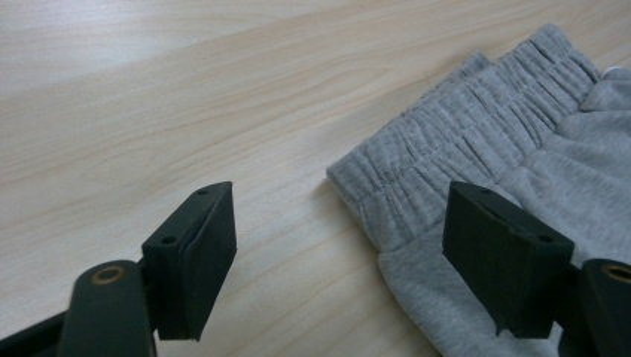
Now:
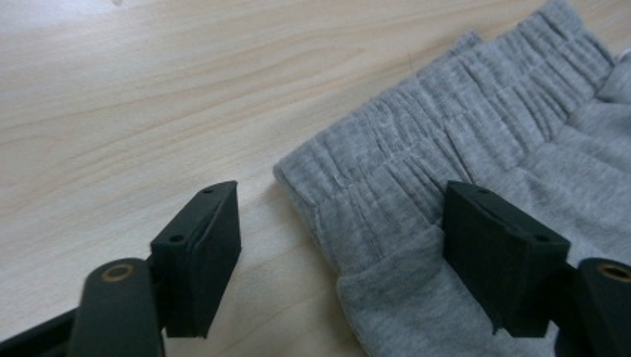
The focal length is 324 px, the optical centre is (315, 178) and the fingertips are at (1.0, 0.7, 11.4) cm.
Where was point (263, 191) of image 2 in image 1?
[315, 187]
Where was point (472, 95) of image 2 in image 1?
[479, 112]
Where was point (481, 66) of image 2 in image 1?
[483, 89]
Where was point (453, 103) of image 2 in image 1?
[465, 117]
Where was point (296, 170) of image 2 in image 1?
[344, 174]
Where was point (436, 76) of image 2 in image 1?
[450, 97]
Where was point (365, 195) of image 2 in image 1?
[397, 193]
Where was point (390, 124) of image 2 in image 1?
[418, 133]
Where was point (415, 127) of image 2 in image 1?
[439, 135]
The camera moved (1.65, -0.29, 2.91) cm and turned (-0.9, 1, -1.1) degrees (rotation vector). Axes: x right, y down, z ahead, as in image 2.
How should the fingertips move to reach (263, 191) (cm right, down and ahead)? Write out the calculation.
In image 1: (315, 187)
Lens distortion: small
With the camera's turn undone = (315, 187) rotated by (0.9, -1, 1.1) degrees = (309, 182)
Disparity in x = 309 − 263 = 46 px
Pixels from centre = 309 − 315 = -6 px
Depth = (focal length × move right − pixels from centre × move ahead) ÷ disparity = (324 × 1.65 − (-6) × 2.91) ÷ 46 = (534.6 − (-17.46)) ÷ 46 = 552.06 ÷ 46 = 12.0 cm
Right of the camera = (x − centre x) × depth ÷ focal length = (263 − 315) × 12.0 ÷ 324 = -1.9 cm
Down from the camera = (y − centre y) × depth ÷ focal length = (191 − 178) × 12.0 ÷ 324 = 0.5 cm
From the fingertips = (right, down, depth) − fingertips = (-1.9, 0.5, 12.0) − (1.0, 0.7, 11.4) = (-2.9, -0.2, 0.6) cm
If I closed now, would that point be between the fingertips? maybe
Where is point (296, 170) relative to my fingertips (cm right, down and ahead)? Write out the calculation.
In image 1: (344, 174)
Lens distortion: small
With the camera's turn undone = (344, 174) rotated by (0.9, -1, 1.1) degrees = (338, 169)
Disparity in x = 338 − 296 = 42 px
Pixels from centre = 338 − 315 = 23 px
Depth = (focal length × move right − pixels from centre × move ahead) ÷ disparity = (324 × 1.65 − 23 × 2.91) ÷ 42 = (534.6 − 66.93) ÷ 42 = 467.67 ÷ 42 = 11.1 cm
Right of the camera = (x − centre x) × depth ÷ focal length = (296 − 315) × 11.1 ÷ 324 = -0.7 cm
Down from the camera = (y − centre y) × depth ÷ focal length = (170 − 178) × 11.1 ÷ 324 = -0.3 cm
From the fingertips = (right, down, depth) − fingertips = (-0.7, -0.3, 11.1) − (1.0, 0.7, 11.4) = (-1.7, -1.0, -0.3) cm
If I closed now, would that point be between the fingertips? maybe
